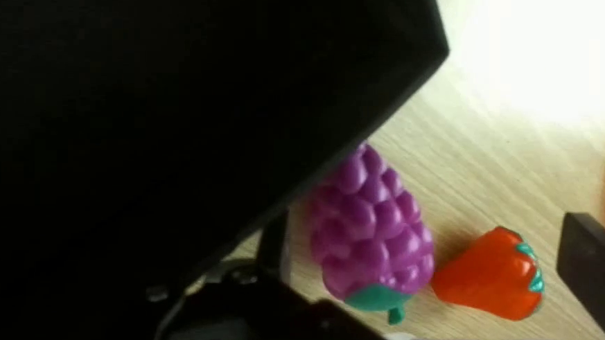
Input: The grapes at pixel (373, 230) — depth? Report lengths in centimetres.
Output: about 18.1 cm
Input: Not the pixel distance, the real one: how far is the strawberry at pixel (490, 278) from the grapes at pixel (373, 230)? Report lengths in centimetres.
Output: about 8.5 cm
Input: Depth of the strawberry at pixel (490, 278) from the viewer? Report lengths in centimetres.
Output: about 23.1 cm
